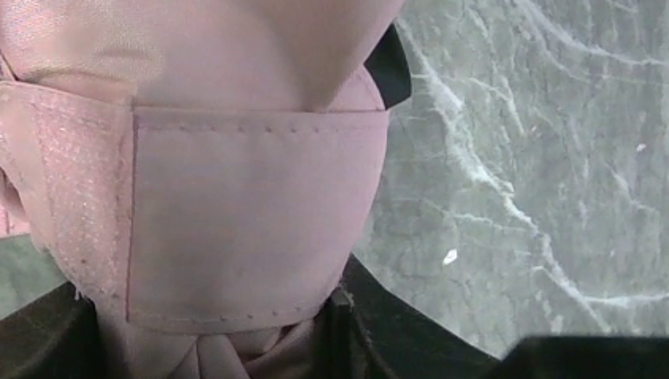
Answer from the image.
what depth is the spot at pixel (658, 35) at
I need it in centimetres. 21.4
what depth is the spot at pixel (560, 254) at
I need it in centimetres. 21.9
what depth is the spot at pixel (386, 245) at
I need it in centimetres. 18.5
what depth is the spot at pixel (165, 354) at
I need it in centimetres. 9.4
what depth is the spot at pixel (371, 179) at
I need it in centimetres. 10.4
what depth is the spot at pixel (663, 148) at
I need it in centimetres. 22.9
